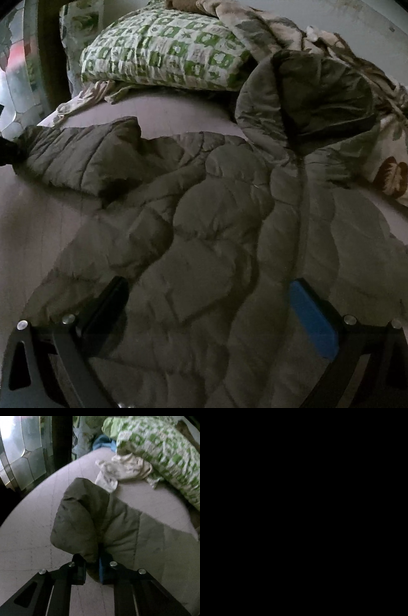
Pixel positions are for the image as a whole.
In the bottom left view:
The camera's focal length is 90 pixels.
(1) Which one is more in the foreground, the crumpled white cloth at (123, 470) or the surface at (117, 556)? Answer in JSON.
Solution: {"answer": "surface at (117, 556)"}
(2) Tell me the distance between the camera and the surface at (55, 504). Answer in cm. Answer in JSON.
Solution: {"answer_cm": 17.0}
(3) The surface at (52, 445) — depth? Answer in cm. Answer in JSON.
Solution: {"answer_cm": 40.8}
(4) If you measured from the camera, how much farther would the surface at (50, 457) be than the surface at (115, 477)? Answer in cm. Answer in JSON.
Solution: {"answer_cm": 24.4}
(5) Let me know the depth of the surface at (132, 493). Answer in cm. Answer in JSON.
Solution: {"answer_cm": 22.4}
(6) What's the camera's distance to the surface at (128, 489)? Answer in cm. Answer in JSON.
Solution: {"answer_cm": 22.8}
